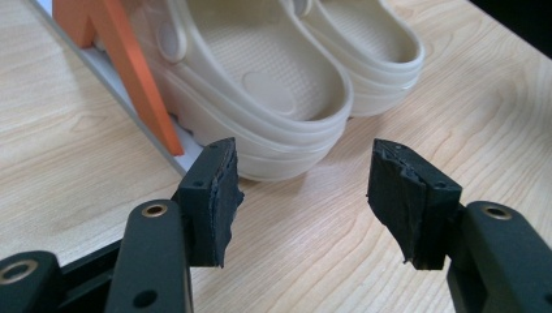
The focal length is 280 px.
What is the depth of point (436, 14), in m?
0.41
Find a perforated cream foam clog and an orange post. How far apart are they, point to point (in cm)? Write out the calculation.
Perforated cream foam clog: pixel (255, 86), depth ≈ 17.4 cm
Orange post: pixel (86, 17), depth ≈ 15.5 cm
Gap in the image plane ≈ 9.8 cm
Depth gap = 17.4 − 15.5 = 1.9 cm
Total distance = √(gap in the image plane² + depth gap²) = √(9.8² + 1.9²) = 10.0 cm
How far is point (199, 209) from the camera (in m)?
0.07
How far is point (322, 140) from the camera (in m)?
0.15
